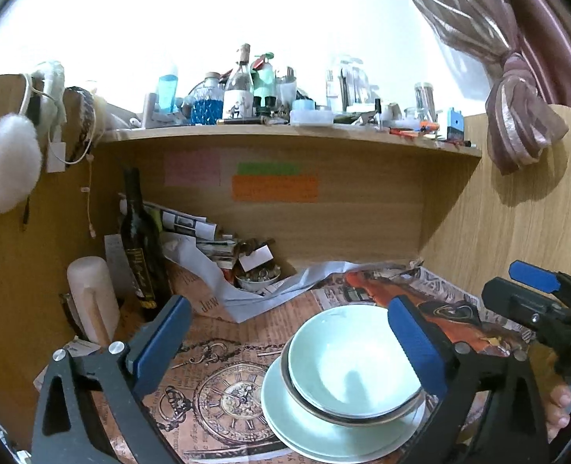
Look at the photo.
Figure out whether the point at (435,150) or the point at (397,258) is nearer the camera.

the point at (435,150)

i need the depth for the point at (106,148)

35.8 centimeters

closer one? the point at (155,141) / the point at (419,79)

the point at (155,141)

Guess how far the point at (204,391) is from the lens.

24.8 centimeters

Checking: how far is the point at (274,323) from my camera right now?

42.6 centimeters

